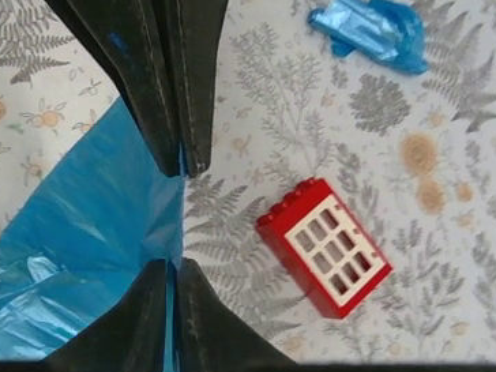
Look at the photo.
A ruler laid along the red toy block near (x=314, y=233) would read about 10.1 cm.
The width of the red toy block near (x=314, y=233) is 6.8 cm.
